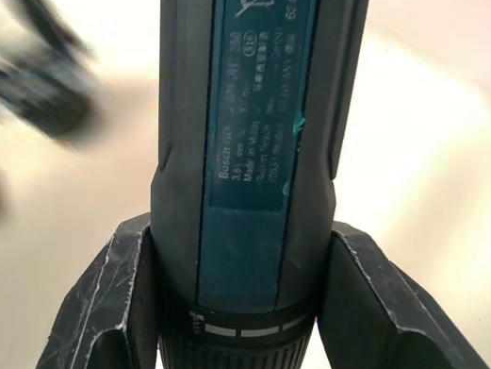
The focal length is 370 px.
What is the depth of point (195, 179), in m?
0.065
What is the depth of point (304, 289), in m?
0.073
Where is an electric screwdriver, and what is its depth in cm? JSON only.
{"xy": [262, 33], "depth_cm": 5.8}
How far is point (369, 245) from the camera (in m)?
0.072
